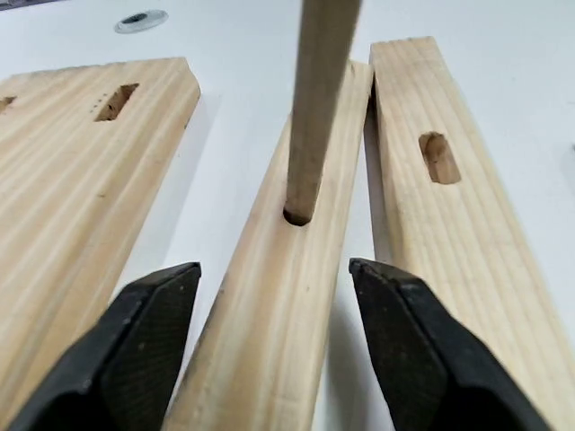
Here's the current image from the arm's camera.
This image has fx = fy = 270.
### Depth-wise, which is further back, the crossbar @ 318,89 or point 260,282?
Point 260,282.

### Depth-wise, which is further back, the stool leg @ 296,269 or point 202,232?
Point 202,232.

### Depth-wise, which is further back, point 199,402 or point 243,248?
Point 243,248.

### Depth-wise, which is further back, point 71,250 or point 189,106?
Point 189,106.

